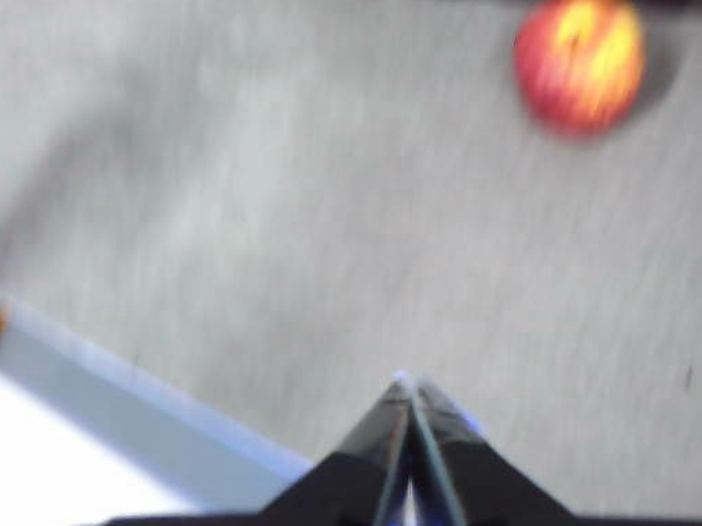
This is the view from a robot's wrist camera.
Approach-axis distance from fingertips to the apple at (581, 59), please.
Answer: 23.2 centimetres.
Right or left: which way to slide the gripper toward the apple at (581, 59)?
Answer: Right.
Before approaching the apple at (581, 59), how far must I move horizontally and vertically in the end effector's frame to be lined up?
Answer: 9.0 centimetres right; 6.0 centimetres up.
